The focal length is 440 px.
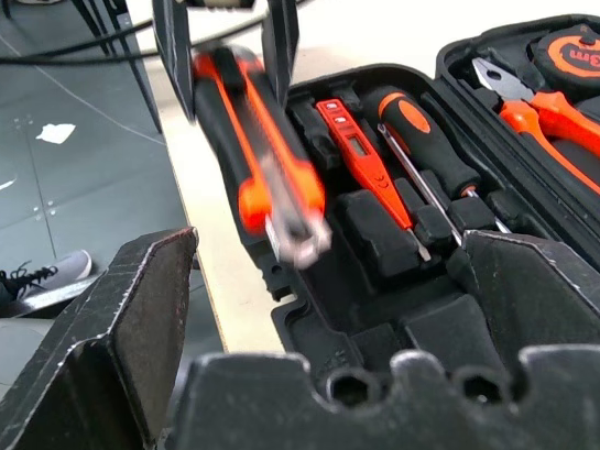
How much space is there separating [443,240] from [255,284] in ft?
0.30

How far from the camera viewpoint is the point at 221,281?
217 millimetres

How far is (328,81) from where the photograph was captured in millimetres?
273

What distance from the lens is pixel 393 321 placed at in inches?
7.40

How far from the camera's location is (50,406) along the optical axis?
53mm

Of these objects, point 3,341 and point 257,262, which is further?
point 3,341

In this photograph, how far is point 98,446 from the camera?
5.9 centimetres

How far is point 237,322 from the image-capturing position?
7.96 inches

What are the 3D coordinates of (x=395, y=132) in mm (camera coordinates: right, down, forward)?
(56, -54, 256)

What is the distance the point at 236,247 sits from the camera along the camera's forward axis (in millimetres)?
228

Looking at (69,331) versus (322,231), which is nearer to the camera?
(69,331)

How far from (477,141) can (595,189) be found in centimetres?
6.1

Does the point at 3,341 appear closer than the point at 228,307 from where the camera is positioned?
No

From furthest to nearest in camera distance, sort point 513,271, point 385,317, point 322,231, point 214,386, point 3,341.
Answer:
point 3,341, point 385,317, point 322,231, point 513,271, point 214,386

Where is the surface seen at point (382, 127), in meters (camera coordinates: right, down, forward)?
(0.049, -0.057, 0.257)

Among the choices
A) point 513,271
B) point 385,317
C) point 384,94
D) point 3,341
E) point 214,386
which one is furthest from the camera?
point 3,341

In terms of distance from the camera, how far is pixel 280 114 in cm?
18.9

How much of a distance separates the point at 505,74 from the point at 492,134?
61mm

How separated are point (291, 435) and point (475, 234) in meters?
0.07

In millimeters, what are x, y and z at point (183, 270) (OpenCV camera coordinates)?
(-25, 10, 93)

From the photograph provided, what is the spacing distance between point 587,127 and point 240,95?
186 mm

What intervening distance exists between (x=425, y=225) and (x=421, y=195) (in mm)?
26

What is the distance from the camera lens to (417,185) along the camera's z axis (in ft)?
0.76
